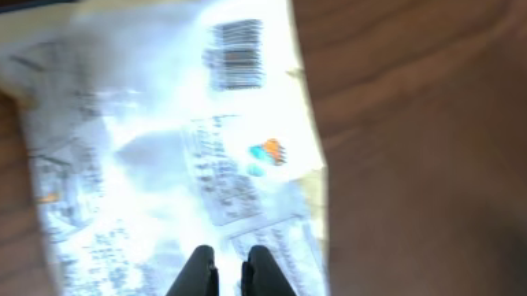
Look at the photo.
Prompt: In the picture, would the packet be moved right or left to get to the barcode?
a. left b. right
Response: b. right

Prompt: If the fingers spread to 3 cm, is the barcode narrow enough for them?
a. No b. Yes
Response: b. Yes

